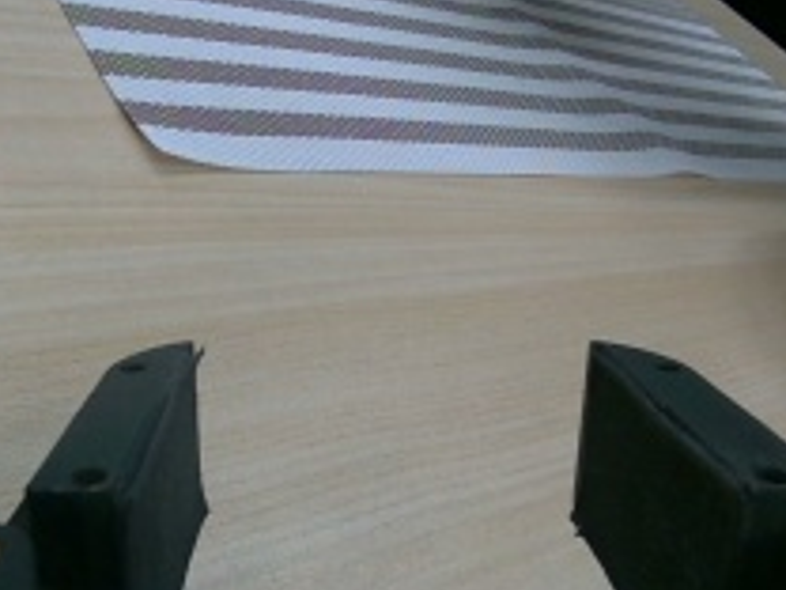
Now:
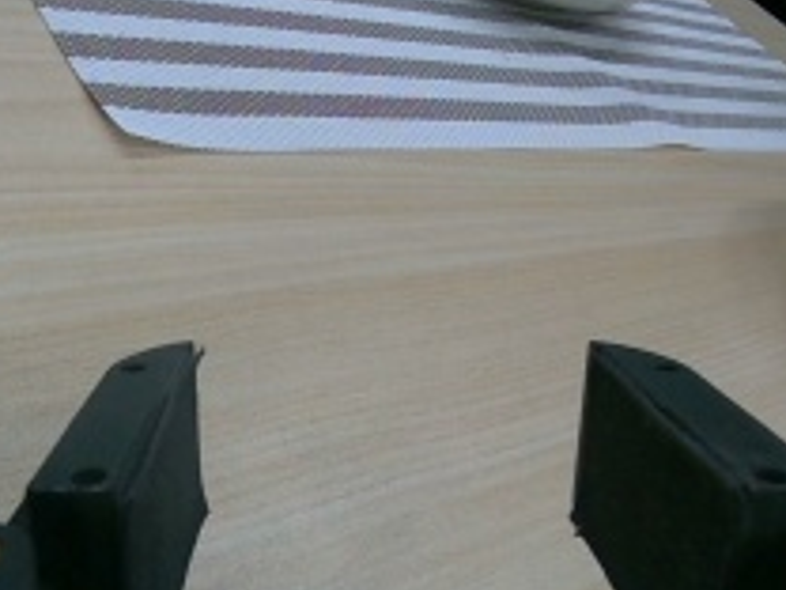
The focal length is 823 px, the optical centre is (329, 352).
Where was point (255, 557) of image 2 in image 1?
[286, 571]
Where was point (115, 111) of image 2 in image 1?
[149, 129]
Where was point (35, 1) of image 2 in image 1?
[71, 19]
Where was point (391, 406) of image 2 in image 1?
[414, 425]
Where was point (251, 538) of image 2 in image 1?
[282, 552]
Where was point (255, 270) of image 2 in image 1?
[283, 288]
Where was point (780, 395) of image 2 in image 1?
out of view
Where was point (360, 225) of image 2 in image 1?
[384, 245]
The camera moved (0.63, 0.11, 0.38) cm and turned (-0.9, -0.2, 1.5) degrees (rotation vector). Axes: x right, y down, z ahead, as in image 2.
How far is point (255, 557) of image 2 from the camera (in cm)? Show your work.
Match in image 1: (286, 571)
Lens distortion: small
Corrected for the turn = (286, 571) rotated by (0.9, 0.2, -1.5) degrees = (295, 558)
Parallax in x = 295 - 255 = 40 px
Pixels from centre = 295 - 329 = -34 px
Depth = (focal length * move right - pixels from centre * move ahead) / parallax = (823 * 0.63 - (-34) * 0.38) / 40 = (518.49 - (-12.92)) / 40 = 531.41 / 40 = 13.3 cm
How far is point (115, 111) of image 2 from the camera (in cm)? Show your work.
Match in image 1: (149, 129)
Lens distortion: small
Corrected for the turn = (149, 129) rotated by (0.9, 0.2, -1.5) degrees = (145, 120)
Parallax in x = 145 - 115 = 30 px
Pixels from centre = 145 - 329 = -184 px
Depth = (focal length * move right - pixels from centre * move ahead) / parallax = (823 * 0.63 - (-184) * 0.38) / 30 = (518.49 - (-69.92)) / 30 = 588.41 / 30 = 19.6 cm
